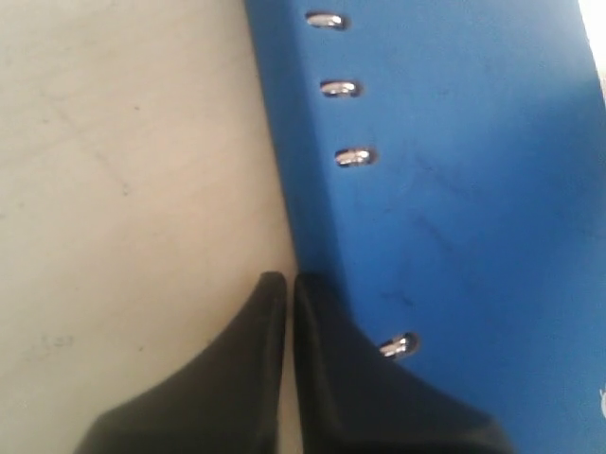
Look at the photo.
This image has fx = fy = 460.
[request] How far from the camera would you say point (545, 53) is?
[reply] 168 mm
[request] What's the camera depth reading for point (528, 222)?
[reply] 151 mm
[request] Tell me the distance from the viewpoint to point (555, 252).
[reply] 154 mm
[request] How far is point (316, 126) from where the picture was taken?
[reply] 123 mm
[request] Depth to point (483, 233), please.
[reply] 142 mm
[request] How far into the scene is point (210, 262), counting from the camera?
[reply] 128 mm
